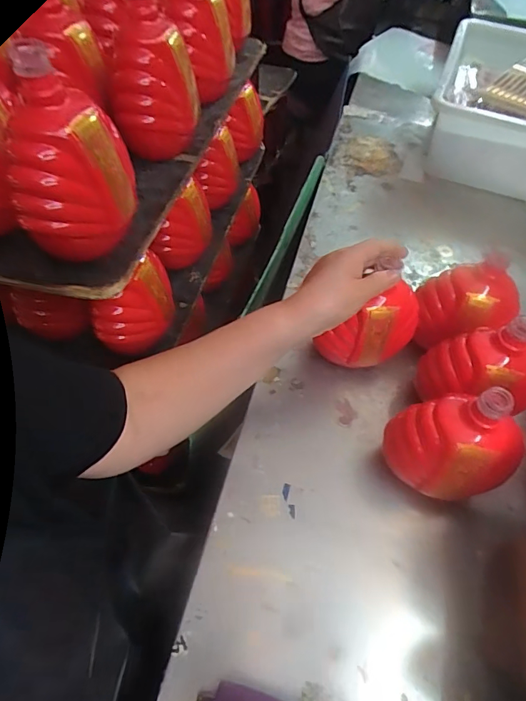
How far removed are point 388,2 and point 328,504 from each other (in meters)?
1.43

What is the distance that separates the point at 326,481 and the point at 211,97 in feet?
1.69

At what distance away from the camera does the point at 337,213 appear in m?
0.79

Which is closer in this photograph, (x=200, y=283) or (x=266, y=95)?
(x=200, y=283)

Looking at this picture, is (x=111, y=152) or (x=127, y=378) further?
(x=127, y=378)

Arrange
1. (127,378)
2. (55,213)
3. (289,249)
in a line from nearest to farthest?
(55,213) → (127,378) → (289,249)

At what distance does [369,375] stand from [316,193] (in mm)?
408

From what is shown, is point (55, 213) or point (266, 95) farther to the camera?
point (266, 95)

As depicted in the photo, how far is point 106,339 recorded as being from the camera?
1.652 feet

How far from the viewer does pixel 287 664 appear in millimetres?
379

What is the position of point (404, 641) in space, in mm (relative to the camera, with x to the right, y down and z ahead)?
(134, 275, 395)

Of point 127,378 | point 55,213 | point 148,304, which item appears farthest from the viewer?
point 148,304

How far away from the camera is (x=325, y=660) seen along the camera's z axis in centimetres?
38.2

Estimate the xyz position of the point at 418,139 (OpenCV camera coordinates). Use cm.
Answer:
(34.8, -47.4, 95.5)

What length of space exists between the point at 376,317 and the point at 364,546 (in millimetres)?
256

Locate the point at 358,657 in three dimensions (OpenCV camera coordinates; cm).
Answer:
(8.8, 28.2, 38.3)

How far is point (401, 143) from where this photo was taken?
3.129ft

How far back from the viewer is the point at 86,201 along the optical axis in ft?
1.15

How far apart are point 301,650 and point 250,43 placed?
0.80 metres

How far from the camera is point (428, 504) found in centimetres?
48.5

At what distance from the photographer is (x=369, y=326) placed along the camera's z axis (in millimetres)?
508

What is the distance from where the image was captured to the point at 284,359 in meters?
0.57

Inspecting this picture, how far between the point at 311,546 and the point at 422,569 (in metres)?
0.12
